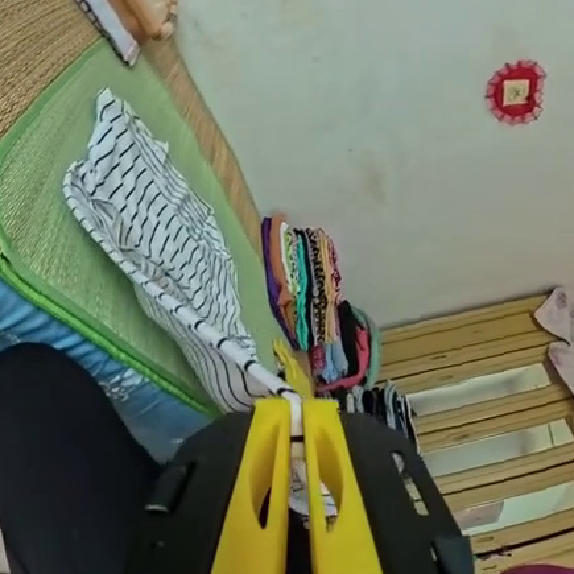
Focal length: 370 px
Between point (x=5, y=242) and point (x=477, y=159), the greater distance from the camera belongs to point (x=477, y=159).
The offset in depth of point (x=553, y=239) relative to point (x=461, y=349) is -0.45 m.
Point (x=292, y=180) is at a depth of 2.18 m.
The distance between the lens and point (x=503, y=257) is 2.83 m.
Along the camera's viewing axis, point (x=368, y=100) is 1.81 m out.
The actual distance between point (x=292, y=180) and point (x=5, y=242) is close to 1.89 m.
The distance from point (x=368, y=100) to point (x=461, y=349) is 2.27 m.
